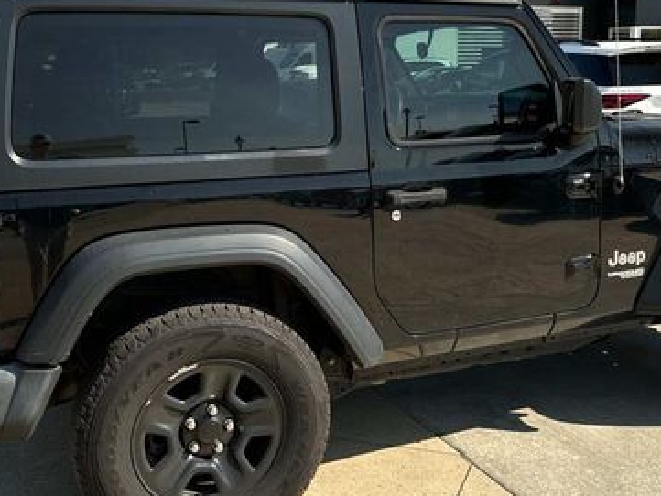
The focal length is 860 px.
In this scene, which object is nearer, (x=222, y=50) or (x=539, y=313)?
(x=222, y=50)

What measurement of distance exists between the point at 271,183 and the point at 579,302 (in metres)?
1.40

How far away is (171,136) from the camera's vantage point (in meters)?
2.79

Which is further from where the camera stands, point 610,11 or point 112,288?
point 610,11

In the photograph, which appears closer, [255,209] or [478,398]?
[255,209]

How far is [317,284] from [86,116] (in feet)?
3.01

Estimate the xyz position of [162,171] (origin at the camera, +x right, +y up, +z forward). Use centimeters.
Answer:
(-53, 25, 273)

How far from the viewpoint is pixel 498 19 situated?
3.26 meters

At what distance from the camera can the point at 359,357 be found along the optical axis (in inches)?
120

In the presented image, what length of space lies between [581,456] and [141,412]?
1.80m

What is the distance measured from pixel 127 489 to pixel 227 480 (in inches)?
13.1

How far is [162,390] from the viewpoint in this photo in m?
2.81

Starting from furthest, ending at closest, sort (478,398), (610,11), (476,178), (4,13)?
(610,11)
(478,398)
(476,178)
(4,13)

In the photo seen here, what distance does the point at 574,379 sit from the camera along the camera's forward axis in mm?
4373

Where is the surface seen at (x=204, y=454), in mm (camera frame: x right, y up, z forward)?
(-417, -682, 2931)

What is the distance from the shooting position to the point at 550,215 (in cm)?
328

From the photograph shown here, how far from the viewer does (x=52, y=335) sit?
2.64m

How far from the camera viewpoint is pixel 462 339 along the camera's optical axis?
10.7 feet

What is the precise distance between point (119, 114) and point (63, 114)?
172 millimetres

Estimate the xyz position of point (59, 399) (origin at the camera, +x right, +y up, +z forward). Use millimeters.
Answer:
(-925, -515, 3022)

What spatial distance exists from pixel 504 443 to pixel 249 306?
137 centimetres

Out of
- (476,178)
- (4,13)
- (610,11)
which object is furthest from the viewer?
(610,11)

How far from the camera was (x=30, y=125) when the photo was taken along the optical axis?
104 inches
